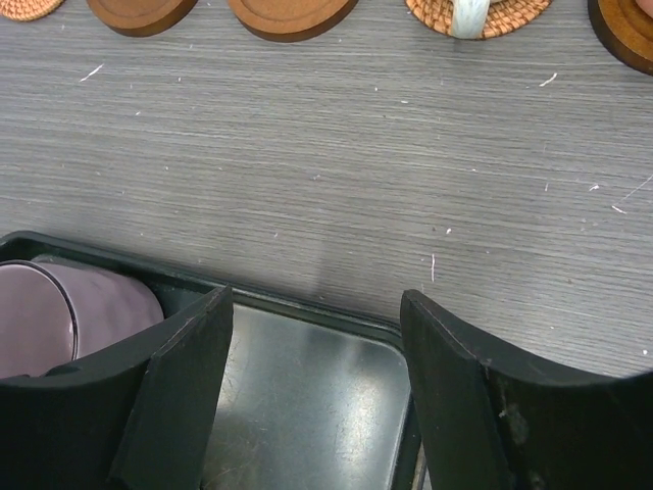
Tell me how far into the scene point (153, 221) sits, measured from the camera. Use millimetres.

Roughly 298 mm

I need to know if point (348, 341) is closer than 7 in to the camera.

No

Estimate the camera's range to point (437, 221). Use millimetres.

Roughly 252 mm

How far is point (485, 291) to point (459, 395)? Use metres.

Roughly 0.169 m

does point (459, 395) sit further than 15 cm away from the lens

No

